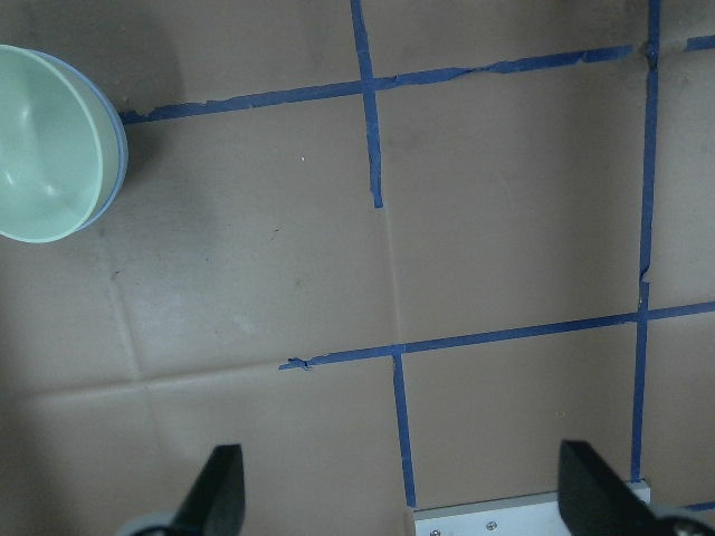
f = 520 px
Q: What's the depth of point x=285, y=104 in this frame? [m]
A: Approximately 0.423 metres.
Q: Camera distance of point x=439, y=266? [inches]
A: 18.5 inches from the camera.
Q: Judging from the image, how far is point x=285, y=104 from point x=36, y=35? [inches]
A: Just about 7.8 inches.
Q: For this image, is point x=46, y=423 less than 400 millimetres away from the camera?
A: no
